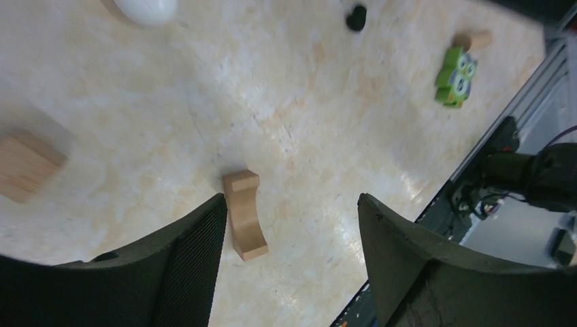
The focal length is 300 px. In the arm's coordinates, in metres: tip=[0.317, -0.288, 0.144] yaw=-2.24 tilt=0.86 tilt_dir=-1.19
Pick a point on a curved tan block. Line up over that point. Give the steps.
Curved tan block: pixel (241, 182)
Spot straight below the gripper: (220, 166)
Offset right in the image ≈ 0.010 m
Offset up in the image ≈ -0.011 m
Image right, in the arm's axes = (cos(yaw), sin(yaw)) = (cos(-2.24), sin(-2.24)) = (-0.620, -0.784)
Image up, in the arm's axes = (-sin(yaw), cos(yaw)) = (0.784, -0.620)
Move = offset right * image right + offset up * image up = 0.010 * (-0.620, -0.784) + (-0.011) * (0.784, -0.620) = (-0.015, -0.001) m
New position = tip + move = (0.317, -0.288) + (-0.015, -0.001) = (0.302, -0.289) m
Length of the move = sqrt((-0.015)^2 + (-0.001)^2) = 0.015 m
Lined up before the move (within 0.02 m)? 0.015 < 0.02, so yes
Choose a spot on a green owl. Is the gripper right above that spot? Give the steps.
Green owl: pixel (459, 65)
Spot straight below the gripper: (220, 166)
Offset right in the image ≈ 0.309 m
Offset up in the image ≈ 0.111 m
Image right, in the arm's axes = (cos(yaw), sin(yaw)) = (cos(-2.24), sin(-2.24)) = (-0.620, -0.784)
Image up, in the arm's axes = (-sin(yaw), cos(yaw)) = (0.784, -0.620)
Move = offset right * image right + offset up * image up = 0.309 * (-0.620, -0.784) + 0.111 * (0.784, -0.620) = (-0.105, -0.311) m
New position = tip + move = (0.317, -0.288) + (-0.105, -0.311) = (0.212, -0.599) m
Length of the move = sqrt((-0.105)^2 + (-0.311)^2) = 0.328 m
Lined up (within 0.02 m)? 0.328 >= 0.02, so no
